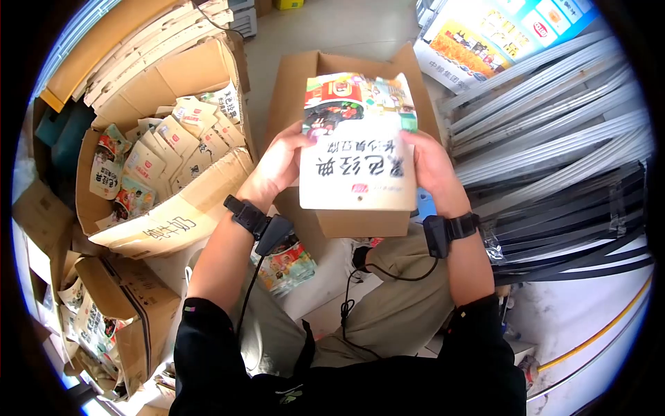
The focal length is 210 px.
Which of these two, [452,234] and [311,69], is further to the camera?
[311,69]

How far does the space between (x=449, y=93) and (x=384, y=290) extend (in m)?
1.369

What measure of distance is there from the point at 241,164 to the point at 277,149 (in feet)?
0.561

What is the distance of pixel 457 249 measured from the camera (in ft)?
0.996

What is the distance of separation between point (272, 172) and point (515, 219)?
76.2cm

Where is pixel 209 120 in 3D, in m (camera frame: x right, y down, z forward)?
(-0.430, -0.289, 0.581)

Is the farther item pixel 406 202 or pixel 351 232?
pixel 351 232

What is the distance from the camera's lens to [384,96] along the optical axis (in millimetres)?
320

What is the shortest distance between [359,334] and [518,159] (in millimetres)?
904

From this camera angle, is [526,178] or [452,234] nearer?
[452,234]

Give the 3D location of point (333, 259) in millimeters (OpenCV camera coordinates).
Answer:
(-12, 205, 800)

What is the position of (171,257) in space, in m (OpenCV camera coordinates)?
(-0.650, 0.201, 0.636)

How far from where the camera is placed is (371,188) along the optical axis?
30.4 cm

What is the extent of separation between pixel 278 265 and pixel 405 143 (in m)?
0.560

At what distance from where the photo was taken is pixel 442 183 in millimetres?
306

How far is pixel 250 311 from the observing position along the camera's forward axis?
0.335 m

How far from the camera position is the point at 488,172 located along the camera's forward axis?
0.765m

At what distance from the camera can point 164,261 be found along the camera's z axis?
0.639 meters

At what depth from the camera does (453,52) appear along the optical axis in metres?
0.839

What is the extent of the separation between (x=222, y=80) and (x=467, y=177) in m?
1.099

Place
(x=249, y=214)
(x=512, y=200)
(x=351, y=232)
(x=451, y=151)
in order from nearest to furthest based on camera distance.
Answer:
1. (x=249, y=214)
2. (x=351, y=232)
3. (x=512, y=200)
4. (x=451, y=151)

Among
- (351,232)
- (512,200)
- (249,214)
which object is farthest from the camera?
(512,200)

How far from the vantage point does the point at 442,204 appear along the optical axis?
0.314 meters
